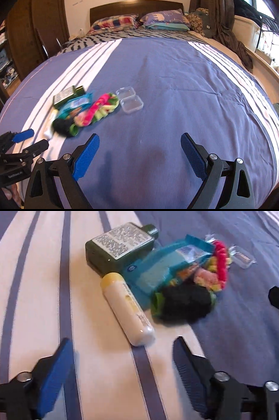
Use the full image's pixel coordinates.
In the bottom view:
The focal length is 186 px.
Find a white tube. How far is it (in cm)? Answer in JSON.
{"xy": [127, 315], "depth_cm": 12.9}
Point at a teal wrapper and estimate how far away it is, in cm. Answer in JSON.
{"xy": [153, 271], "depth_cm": 15.1}
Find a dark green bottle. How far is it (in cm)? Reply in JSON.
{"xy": [121, 247], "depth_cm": 16.3}
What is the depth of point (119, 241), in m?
0.168
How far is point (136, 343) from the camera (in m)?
0.124
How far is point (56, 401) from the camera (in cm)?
10.1
